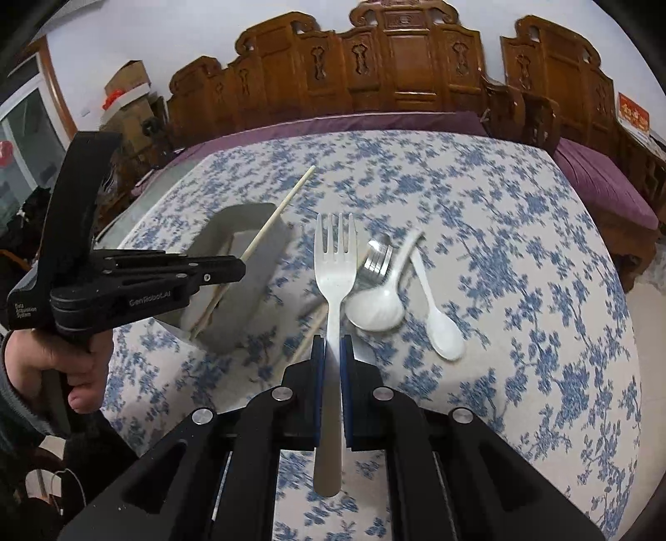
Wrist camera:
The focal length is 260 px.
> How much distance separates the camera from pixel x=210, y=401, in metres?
about 0.234 m
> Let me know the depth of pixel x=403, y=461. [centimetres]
about 5.0 cm
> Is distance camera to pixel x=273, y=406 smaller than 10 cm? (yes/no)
yes
